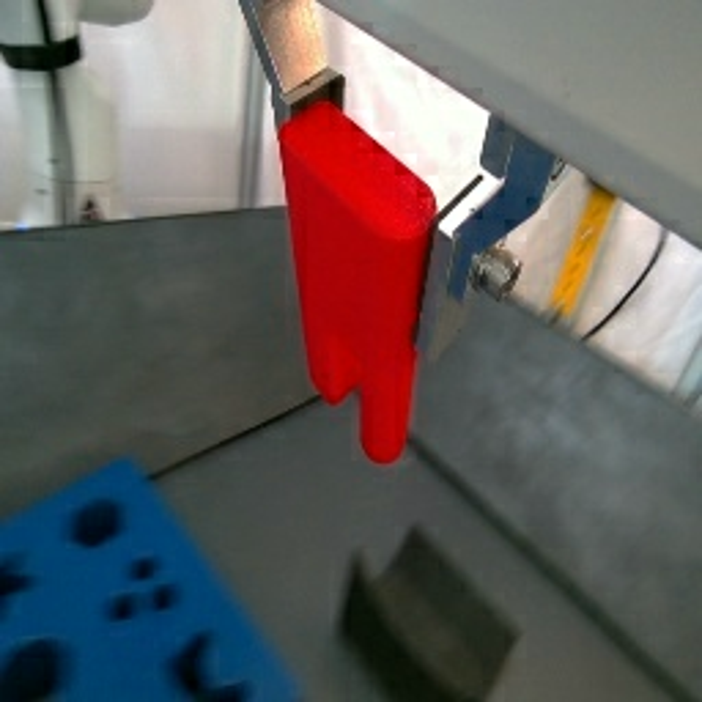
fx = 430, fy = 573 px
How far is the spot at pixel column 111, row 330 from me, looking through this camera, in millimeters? 439 mm
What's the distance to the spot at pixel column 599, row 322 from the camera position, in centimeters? 61.4 cm
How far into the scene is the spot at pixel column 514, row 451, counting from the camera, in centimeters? 52.5 cm
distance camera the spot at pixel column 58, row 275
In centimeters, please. 41.5 cm
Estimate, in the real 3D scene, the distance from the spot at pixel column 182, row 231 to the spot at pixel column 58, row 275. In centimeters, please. 13.5 cm
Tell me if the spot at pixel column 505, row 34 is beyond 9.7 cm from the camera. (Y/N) N
